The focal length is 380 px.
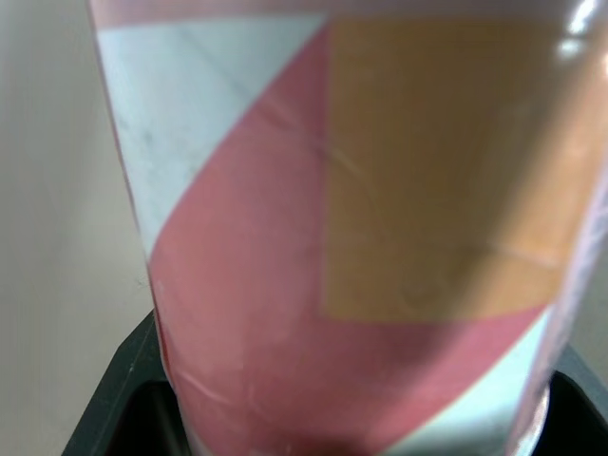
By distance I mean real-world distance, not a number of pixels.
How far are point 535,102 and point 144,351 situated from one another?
80mm

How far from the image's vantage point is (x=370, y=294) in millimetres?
50

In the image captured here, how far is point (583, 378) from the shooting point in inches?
2.47

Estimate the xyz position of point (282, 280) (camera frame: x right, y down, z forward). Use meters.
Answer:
(-0.003, 0.007, 0.051)

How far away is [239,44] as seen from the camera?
0.050 meters

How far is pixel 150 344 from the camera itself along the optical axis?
69 millimetres

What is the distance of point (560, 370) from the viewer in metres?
0.063

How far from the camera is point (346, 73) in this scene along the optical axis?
0.047 m

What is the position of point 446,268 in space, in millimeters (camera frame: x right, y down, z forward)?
(19, 6, 51)

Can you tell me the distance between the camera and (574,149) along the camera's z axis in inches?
3.27

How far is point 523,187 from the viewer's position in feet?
0.199

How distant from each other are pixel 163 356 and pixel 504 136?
0.067m

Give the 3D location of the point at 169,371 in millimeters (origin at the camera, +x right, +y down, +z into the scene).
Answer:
(-24, 26, 66)

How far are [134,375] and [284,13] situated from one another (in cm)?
6.2

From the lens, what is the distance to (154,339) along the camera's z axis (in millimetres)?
70

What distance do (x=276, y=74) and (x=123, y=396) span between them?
5.6 cm

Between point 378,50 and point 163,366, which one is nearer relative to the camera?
point 378,50

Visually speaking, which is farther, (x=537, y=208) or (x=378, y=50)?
(x=537, y=208)

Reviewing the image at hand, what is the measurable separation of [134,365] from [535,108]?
8.1 centimetres
